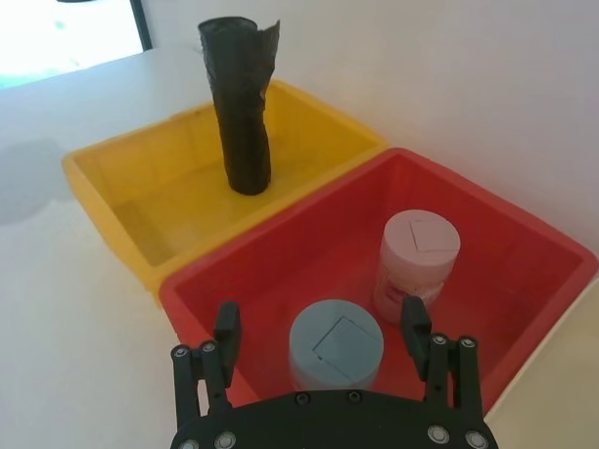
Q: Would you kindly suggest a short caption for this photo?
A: Gripper above two colourful bins
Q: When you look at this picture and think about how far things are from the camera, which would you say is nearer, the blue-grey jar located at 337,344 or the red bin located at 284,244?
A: the blue-grey jar
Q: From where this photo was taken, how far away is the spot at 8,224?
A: approximately 37.5cm
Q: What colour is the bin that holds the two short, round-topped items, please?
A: The bin holding them is red.
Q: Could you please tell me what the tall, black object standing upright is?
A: A black cylinder with a ragged top
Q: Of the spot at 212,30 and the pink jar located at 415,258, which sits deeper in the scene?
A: the spot at 212,30
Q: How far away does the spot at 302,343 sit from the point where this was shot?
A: approximately 20.0cm
